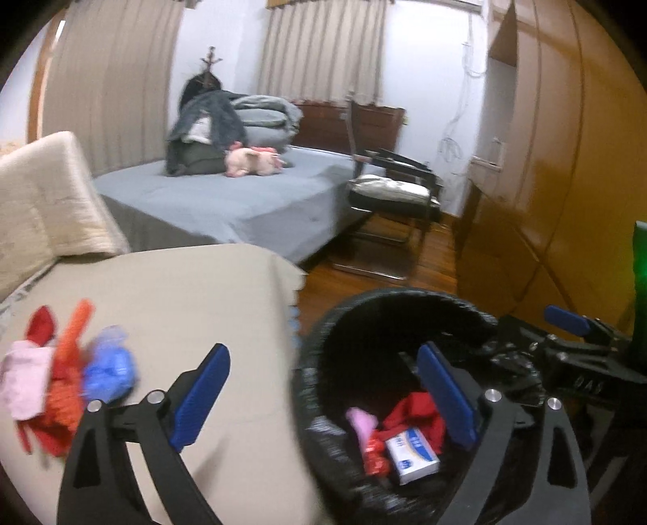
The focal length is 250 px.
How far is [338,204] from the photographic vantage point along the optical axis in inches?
51.99

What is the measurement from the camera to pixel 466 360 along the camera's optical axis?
1.136 feet

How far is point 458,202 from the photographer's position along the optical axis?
2061 mm

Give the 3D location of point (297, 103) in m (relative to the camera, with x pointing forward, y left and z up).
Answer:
(2.175, 0.287, 1.842)

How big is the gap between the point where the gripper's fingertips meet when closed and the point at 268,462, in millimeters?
141

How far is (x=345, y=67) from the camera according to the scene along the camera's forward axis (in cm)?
179.3

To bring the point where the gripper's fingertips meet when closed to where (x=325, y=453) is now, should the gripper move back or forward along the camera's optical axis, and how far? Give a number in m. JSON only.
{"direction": "forward", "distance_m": 0.034}

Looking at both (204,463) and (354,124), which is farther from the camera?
(354,124)

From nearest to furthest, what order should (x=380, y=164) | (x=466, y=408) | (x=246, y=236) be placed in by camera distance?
1. (x=466, y=408)
2. (x=246, y=236)
3. (x=380, y=164)

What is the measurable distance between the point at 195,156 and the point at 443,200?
6.960 ft

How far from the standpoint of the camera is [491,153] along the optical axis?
157.5 cm

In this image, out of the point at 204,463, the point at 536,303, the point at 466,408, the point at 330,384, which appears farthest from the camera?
the point at 536,303

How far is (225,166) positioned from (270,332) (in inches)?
50.16

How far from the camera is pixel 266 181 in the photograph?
41.36 inches

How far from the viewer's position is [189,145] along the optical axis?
113.1 cm

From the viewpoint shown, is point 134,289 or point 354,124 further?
point 354,124

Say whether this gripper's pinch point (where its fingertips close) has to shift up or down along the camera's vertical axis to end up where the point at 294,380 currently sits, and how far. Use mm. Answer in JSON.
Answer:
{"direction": "down", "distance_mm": 69}

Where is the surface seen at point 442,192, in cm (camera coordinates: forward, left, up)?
(208.6, -113.9, 79.5)

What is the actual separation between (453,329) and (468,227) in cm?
145.3

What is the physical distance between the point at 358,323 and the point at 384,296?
0.187 ft

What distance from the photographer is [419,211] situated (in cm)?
108.0

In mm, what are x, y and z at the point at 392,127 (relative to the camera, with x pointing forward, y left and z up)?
(1944, -635, 1375)

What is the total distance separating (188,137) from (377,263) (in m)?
1.32

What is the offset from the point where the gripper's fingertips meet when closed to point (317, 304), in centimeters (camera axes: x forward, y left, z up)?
(98.4, 3.0, -9.5)

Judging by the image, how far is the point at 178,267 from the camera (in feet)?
1.23

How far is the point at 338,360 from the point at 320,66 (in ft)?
8.99

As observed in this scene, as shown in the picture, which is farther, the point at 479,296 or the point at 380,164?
the point at 380,164
